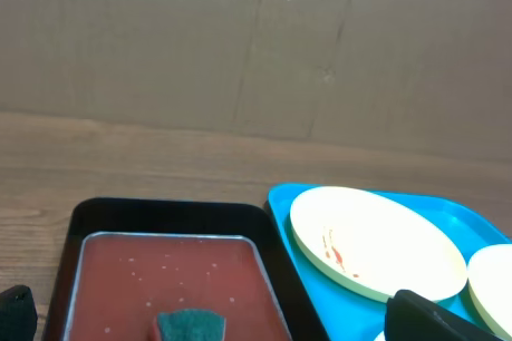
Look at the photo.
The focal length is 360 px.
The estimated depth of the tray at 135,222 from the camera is 351mm.
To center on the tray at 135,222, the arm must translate left.
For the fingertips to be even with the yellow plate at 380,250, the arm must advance 260mm.
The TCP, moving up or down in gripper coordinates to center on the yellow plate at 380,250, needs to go 180mm down.
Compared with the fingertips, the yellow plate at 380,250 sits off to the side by 192mm right.
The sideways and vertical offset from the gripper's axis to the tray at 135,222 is 73mm left and 121mm down.
